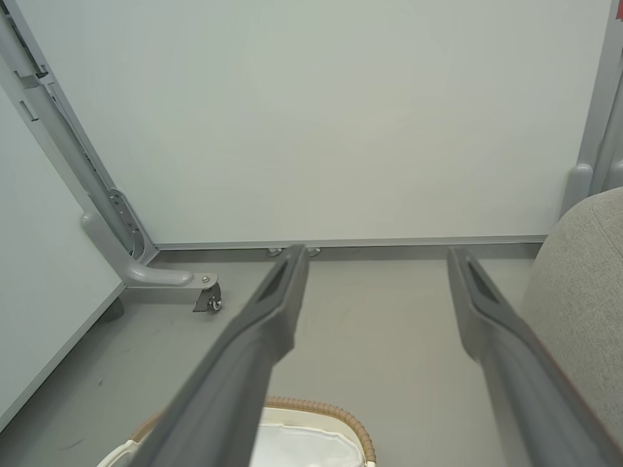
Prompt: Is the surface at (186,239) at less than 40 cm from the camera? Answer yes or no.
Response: No.

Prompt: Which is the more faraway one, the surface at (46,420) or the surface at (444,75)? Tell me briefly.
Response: The surface at (46,420), I'd say.

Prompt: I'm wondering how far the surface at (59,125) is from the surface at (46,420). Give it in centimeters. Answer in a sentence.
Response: It comes to 53.6 cm.

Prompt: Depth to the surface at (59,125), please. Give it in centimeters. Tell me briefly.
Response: Roughly 70.5 cm.

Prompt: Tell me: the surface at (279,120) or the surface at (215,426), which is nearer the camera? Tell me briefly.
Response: Closer: the surface at (215,426)

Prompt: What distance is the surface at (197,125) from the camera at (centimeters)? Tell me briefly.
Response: Maybe 69.3 cm.

